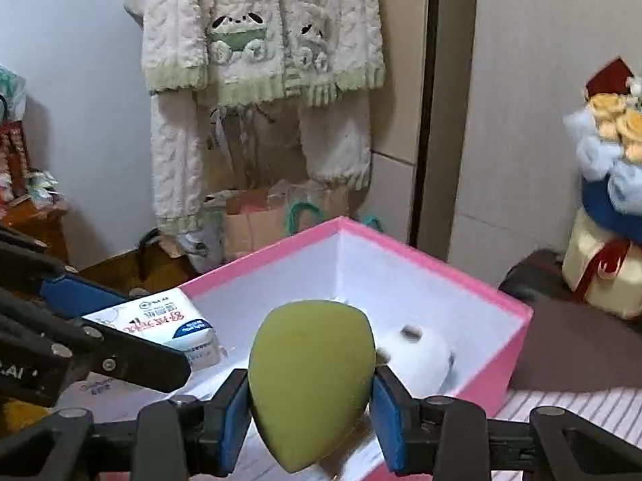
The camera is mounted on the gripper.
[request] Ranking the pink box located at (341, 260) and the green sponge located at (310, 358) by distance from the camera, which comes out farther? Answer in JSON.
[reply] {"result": "pink box"}
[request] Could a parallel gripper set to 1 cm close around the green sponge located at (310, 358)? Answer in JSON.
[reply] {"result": false}
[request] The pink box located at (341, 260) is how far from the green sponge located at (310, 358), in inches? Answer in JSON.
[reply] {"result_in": 14.3}
